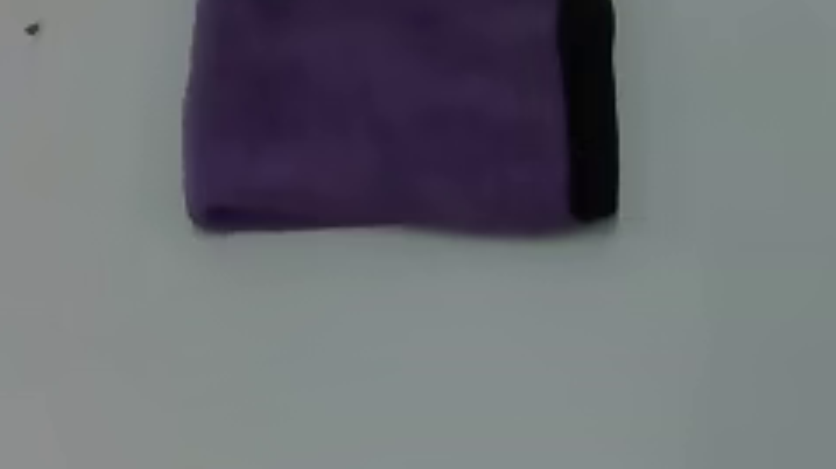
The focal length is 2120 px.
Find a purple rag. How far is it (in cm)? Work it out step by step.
Location: (397, 40)
Opposite edges: (194, 42), (610, 42)
Size in the image = 610 - 194 = 416 px
Actual size ≈ 11.2 cm
Depth = focal length × actual size / size in the image = 2120 × 11.2 / 416 = 57.1 cm
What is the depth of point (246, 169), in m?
0.551
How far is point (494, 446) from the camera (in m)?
0.521
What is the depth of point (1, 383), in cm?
53.1
